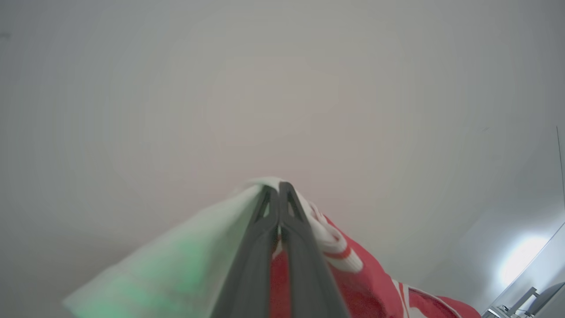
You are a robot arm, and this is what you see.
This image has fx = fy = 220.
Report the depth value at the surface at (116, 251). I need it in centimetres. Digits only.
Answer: 21
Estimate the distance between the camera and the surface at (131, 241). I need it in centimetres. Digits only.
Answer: 21
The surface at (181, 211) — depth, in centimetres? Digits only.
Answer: 22
